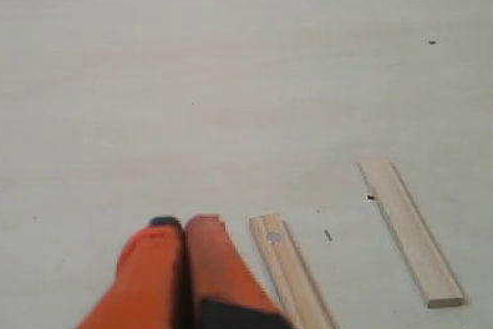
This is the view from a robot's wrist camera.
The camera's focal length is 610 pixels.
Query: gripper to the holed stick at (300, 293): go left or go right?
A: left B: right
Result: B: right
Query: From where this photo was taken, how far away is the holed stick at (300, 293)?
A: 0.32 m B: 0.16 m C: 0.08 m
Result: A: 0.32 m
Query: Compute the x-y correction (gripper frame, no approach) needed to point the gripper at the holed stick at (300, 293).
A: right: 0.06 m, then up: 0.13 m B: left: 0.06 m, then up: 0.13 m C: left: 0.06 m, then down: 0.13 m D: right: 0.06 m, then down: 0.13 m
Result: D: right: 0.06 m, then down: 0.13 m
